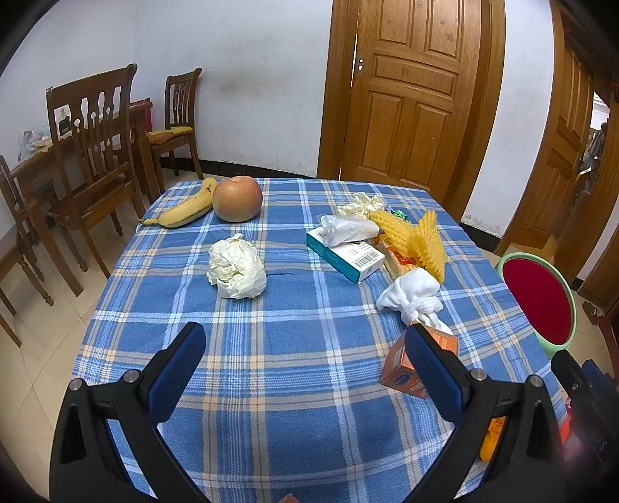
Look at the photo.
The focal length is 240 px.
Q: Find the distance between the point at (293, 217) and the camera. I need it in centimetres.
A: Approximately 35.5 cm.
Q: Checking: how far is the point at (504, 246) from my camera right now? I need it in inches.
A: Estimated at 47.2 in.
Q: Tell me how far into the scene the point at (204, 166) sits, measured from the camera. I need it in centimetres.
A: Roughly 179.9 cm.
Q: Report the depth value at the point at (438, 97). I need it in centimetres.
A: I'd say 105.2 cm.
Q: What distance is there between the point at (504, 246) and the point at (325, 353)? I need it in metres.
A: Around 1.667 m.
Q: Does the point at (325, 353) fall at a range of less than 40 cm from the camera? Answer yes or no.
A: Yes
